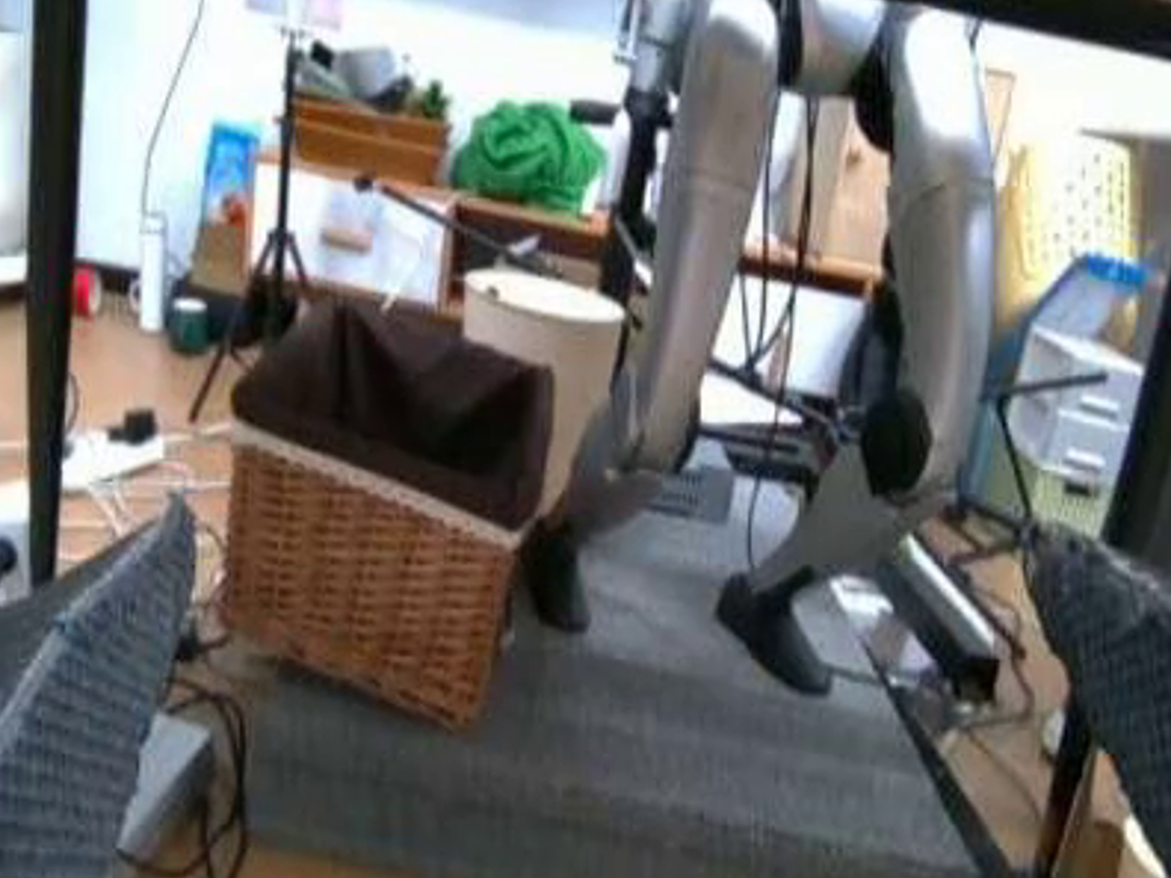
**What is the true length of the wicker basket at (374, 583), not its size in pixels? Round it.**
It's 29 centimetres long.

